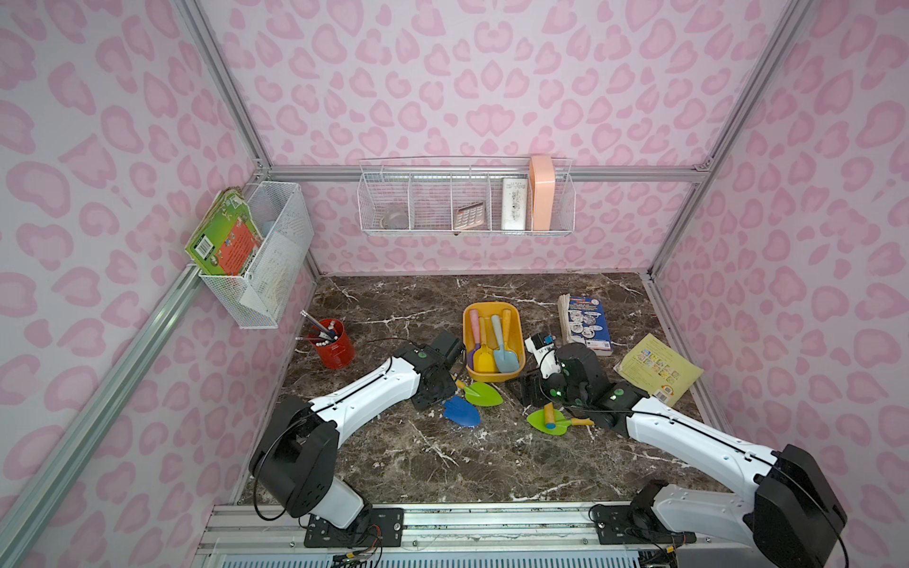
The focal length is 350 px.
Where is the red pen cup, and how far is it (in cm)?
(328, 335), 97.1 cm
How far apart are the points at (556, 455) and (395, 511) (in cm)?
38.7
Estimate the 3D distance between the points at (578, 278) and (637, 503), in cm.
72.5
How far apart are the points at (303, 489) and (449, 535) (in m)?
0.438
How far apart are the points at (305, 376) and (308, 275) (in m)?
0.402
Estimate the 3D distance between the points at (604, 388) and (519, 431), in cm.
31.7
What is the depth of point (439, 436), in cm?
87.9
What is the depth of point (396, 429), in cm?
89.1
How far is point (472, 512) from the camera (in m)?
0.782
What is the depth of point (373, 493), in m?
0.798
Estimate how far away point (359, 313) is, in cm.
113.5
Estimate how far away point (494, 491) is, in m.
0.798
